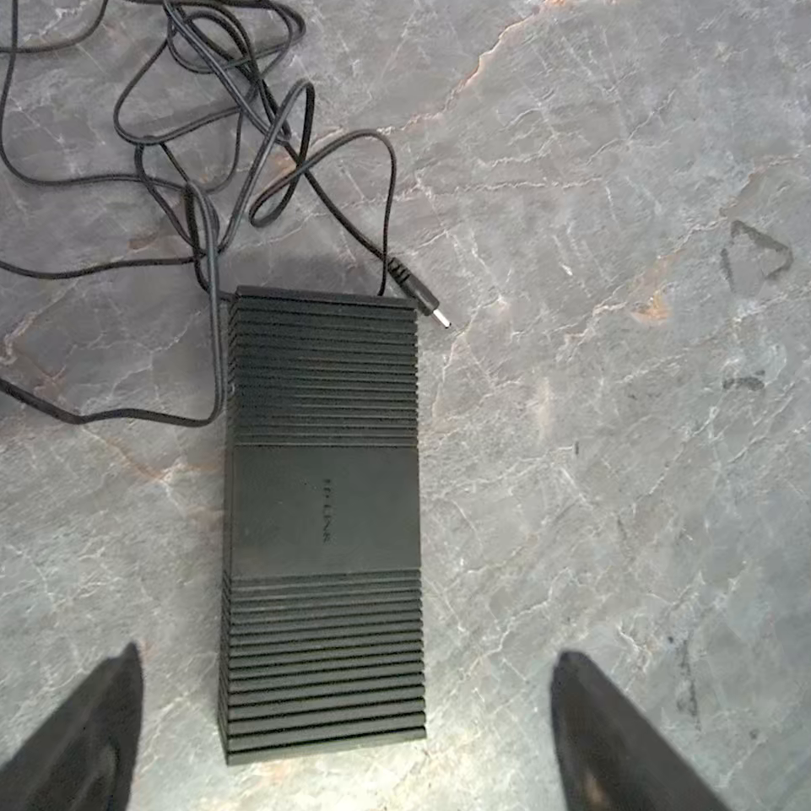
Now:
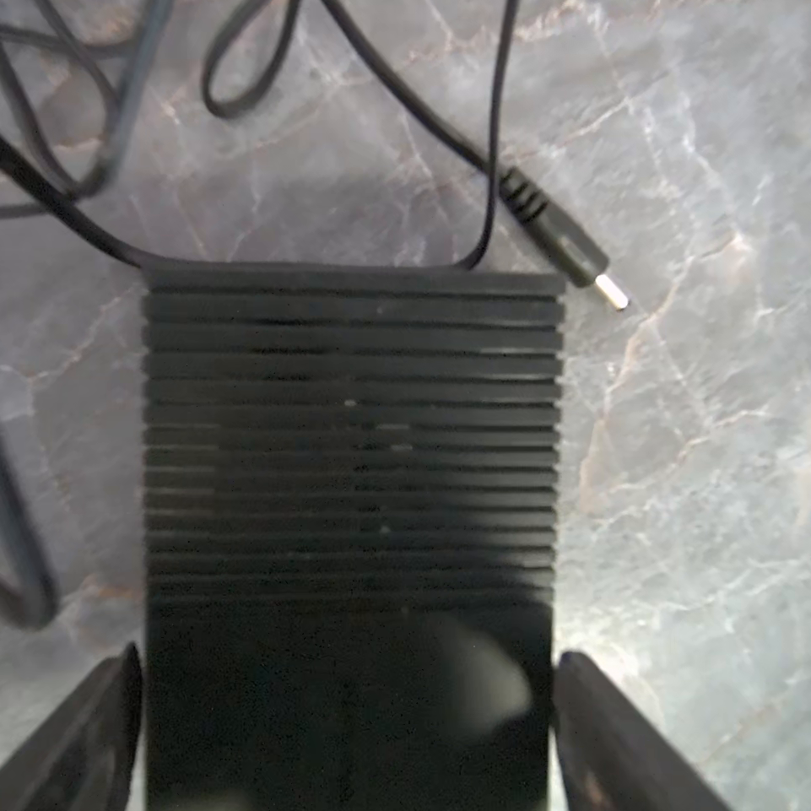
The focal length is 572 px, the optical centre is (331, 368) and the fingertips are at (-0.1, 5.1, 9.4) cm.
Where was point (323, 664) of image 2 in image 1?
[315, 474]
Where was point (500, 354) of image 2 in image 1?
[390, 331]
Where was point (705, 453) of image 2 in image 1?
[492, 401]
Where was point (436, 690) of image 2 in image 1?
[370, 487]
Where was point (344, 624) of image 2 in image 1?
[326, 454]
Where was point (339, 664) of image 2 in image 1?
[323, 473]
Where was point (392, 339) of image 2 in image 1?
[344, 324]
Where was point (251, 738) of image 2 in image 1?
[282, 509]
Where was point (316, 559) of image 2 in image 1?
[312, 423]
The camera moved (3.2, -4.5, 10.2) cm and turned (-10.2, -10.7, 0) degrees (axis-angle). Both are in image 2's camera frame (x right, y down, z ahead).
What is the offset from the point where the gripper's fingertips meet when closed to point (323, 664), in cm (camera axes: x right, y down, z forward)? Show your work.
In image 1: (315, 474)
Lens distortion: small
Corrected for the turn = (315, 474) rotated by (10.2, 10.7, 0) degrees = (422, 371)
Shift in y = 371 − 664 = -293 px
Pixels from centre = 371 − 368 = 3 px
Depth = (focal length × move down − pixels from centre × move ahead) / shift = (572 × (-4.5) − 3 × 10.2) / (-293) = (-2574 − 30.6) / (-293) = -2604.6 / (-293) = 8.9 cm
Right of the camera ≈ -0.1 cm
Down from the camera ≈ 4.3 cm
From the fingertips = (right, down, depth) − fingertips = (-0.1, 4.3, 8.9) − (-0.1, 5.1, 9.4) = (0.0, -0.8, -0.5) cm
Between the fingers? yes
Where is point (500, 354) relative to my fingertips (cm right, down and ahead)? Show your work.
In image 1: (390, 331)
Lens distortion: small
Corrected for the turn = (390, 331) rotated by (10.2, 10.7, 0) degrees = (505, 223)
Shift in y = 223 − 354 = -131 px
Pixels from centre = 223 − 368 = -145 px
Depth = (focal length × move down − pixels from centre × move ahead) / shift = (572 × (-4.5) − (-145) × 10.2) / (-131) = (-2574 − (-1479)) / (-131) = -1095 / (-131) = 8.4 cm
Right of the camera = (x − centre x) × depth / focal length = (500 − 331) × 8.4 / 572 = 2.5 cm
Down from the camera = (y − centre y) × depth / focal length = (354 − 368) × 8.4 / 572 = -0.2 cm
From the fingertips = (right, down, depth) − fingertips = (2.5, -0.2, 8.4) − (-0.1, 5.1, 9.4) = (2.6, -5.3, -1.0) cm
Between the fingers? no
